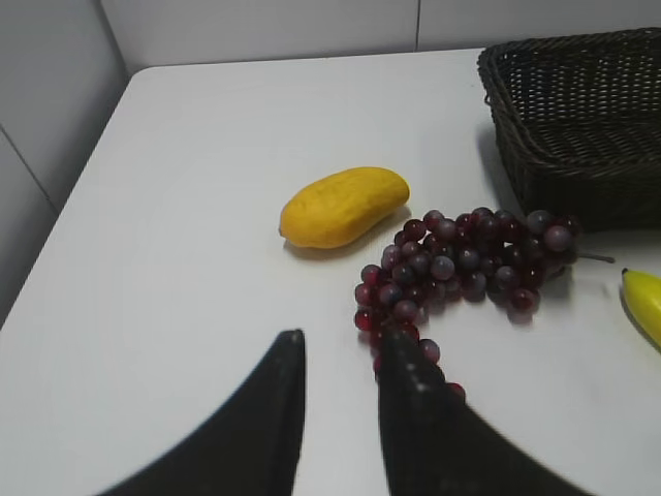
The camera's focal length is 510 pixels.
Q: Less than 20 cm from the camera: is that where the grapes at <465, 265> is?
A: Nope.
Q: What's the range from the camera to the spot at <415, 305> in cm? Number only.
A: 36.6
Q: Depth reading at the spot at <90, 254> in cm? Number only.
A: 44.8
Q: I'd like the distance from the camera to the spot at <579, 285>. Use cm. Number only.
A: 40.9
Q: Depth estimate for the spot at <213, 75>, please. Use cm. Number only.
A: 67.0
